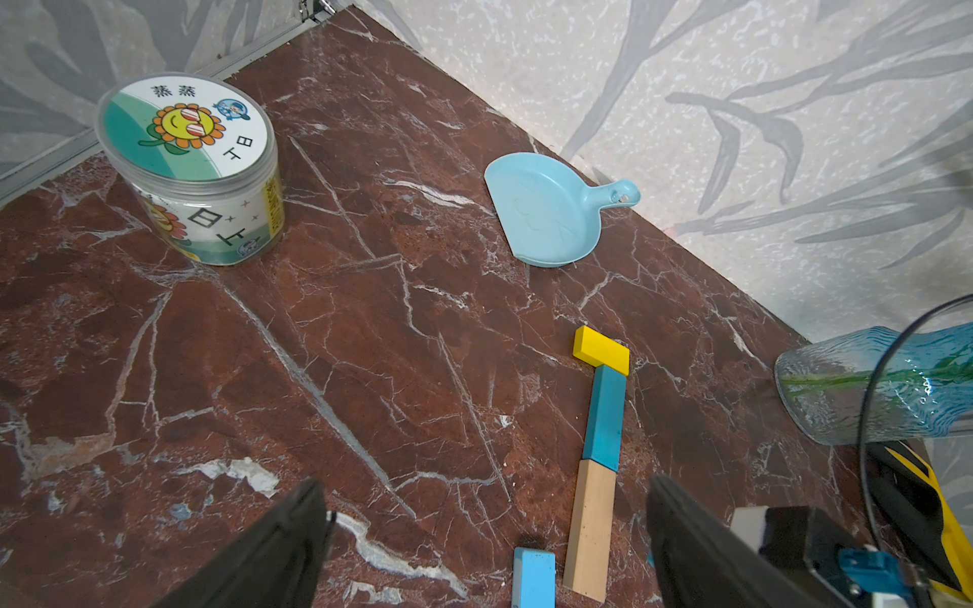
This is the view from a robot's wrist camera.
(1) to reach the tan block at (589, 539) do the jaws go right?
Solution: Yes
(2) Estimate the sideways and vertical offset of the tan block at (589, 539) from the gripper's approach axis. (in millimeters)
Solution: To center the tan block at (589, 539) on the tool axis, the gripper moves 84 millimeters right and 193 millimeters down.
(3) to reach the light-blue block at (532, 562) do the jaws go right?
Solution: Yes
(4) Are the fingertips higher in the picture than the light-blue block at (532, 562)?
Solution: Yes.
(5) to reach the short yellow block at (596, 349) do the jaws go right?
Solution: Yes
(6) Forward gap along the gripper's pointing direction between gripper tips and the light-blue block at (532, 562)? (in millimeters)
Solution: Ignoring sideways offset, the light-blue block at (532, 562) is ahead of the fingertips along the tool axis by 79 millimeters.
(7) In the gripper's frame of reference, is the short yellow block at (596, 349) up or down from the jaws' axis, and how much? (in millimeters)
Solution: The gripper's vertical error to the short yellow block at (596, 349), expressed in its own frame, is 113 millimeters down.
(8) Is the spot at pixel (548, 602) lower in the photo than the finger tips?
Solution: Yes.
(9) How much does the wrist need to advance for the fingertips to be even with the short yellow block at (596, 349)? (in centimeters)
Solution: The forward offset of the short yellow block at (596, 349) from the gripper's fingertips along the approach axis is 23.3 centimeters.
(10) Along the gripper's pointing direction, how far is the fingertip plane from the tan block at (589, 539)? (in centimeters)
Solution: In the gripper's forward direction, the gap from the tips to the tan block at (589, 539) measures 10.0 centimeters.
